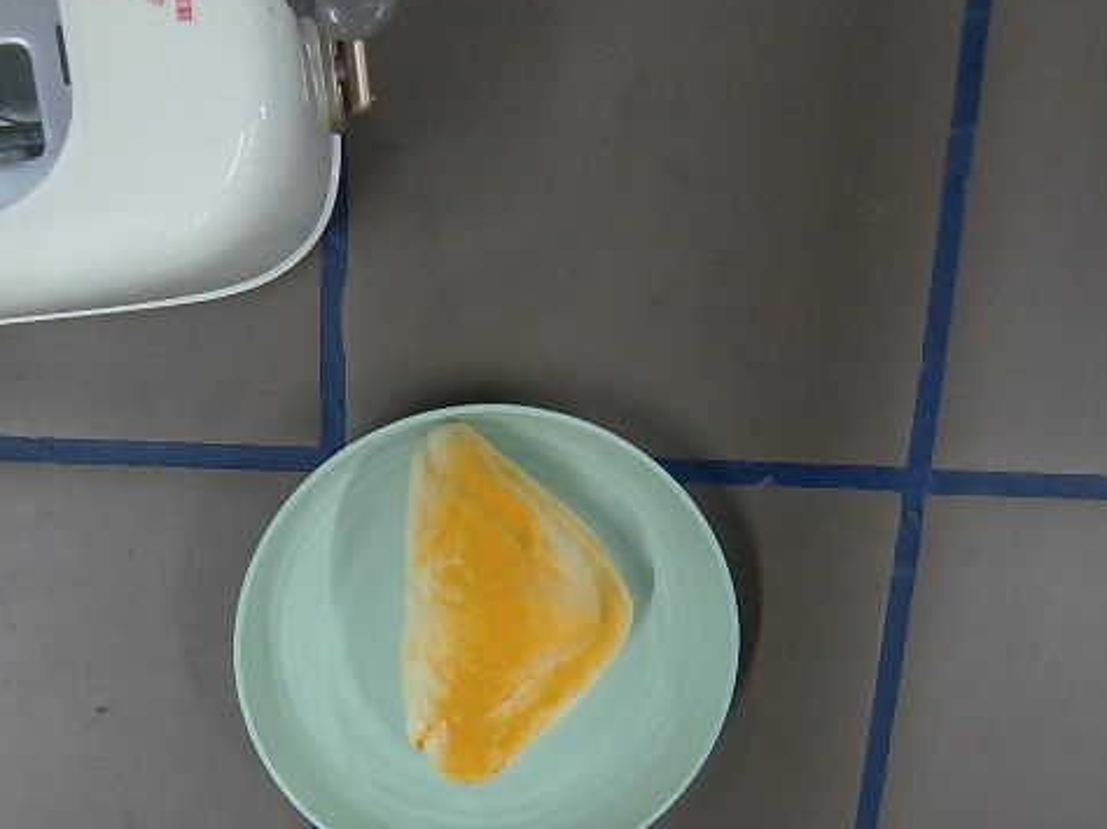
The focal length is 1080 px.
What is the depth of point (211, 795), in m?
0.461
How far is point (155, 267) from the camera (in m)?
0.271
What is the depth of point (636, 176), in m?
0.412
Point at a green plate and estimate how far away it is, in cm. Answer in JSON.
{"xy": [325, 577], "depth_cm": 43.4}
